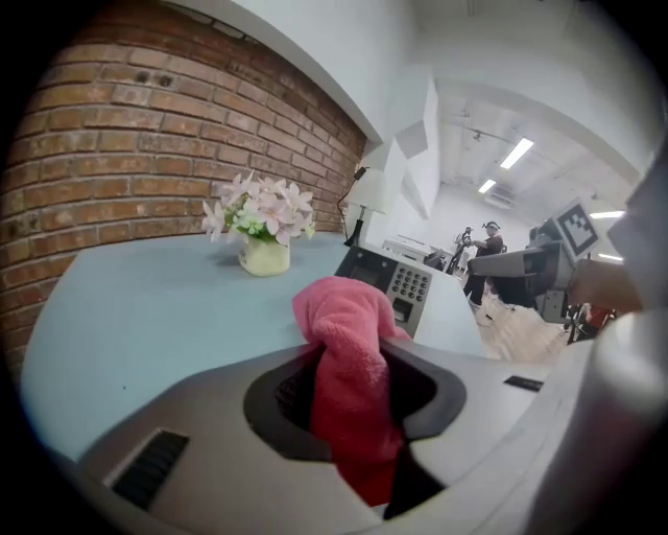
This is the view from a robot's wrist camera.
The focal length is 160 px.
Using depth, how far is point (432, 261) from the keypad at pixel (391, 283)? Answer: 1321 millimeters
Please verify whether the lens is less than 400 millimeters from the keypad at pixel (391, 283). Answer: yep
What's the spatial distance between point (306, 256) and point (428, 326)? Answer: 368 millimeters
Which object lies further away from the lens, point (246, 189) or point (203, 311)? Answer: point (246, 189)
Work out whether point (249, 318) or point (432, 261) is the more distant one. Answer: point (432, 261)
